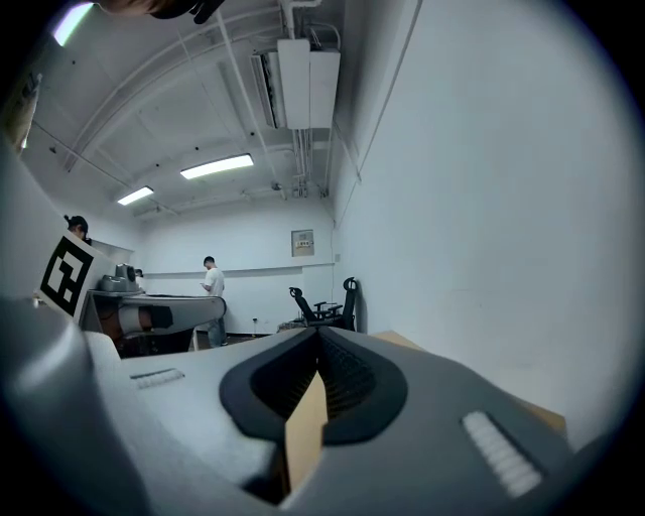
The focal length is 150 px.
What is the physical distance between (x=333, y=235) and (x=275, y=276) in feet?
4.587

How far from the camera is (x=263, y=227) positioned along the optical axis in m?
3.002

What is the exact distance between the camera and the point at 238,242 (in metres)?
2.933

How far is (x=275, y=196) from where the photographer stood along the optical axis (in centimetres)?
312.2

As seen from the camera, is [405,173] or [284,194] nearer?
[405,173]

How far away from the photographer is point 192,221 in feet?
9.728

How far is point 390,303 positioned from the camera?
37.53 inches

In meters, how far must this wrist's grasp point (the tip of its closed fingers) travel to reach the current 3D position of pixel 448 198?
0.639

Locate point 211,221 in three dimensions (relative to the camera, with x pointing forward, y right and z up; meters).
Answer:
(2.981, -2.403, 0.691)

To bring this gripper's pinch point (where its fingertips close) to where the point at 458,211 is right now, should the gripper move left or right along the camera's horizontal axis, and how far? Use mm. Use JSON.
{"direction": "right", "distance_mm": 488}

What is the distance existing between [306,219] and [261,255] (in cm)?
116.4

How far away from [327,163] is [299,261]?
1.801m

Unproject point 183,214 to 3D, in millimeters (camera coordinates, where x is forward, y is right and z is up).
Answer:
(2987, -3313, 934)

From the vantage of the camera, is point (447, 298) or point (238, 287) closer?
point (447, 298)

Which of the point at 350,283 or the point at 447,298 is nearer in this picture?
the point at 447,298

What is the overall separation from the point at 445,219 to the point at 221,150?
2.962 meters

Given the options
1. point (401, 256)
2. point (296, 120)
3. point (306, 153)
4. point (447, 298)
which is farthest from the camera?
point (306, 153)

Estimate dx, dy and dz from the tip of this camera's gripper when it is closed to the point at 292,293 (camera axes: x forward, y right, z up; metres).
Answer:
(2.222, -0.396, -0.603)

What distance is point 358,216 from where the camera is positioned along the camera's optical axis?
155.5 cm

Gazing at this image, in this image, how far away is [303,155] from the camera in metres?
2.135

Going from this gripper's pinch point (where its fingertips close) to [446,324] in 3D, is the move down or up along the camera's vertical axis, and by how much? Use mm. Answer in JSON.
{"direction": "down", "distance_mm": 228}

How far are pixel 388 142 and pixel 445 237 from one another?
2.275 feet

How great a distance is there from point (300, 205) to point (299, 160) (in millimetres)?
1002

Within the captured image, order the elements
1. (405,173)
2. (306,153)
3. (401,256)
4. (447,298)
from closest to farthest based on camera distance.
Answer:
1. (447,298)
2. (405,173)
3. (401,256)
4. (306,153)

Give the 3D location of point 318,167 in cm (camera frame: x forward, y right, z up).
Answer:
(251.5, 1.0, 150.0)

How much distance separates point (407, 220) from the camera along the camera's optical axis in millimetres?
727

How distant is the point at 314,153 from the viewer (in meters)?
2.234
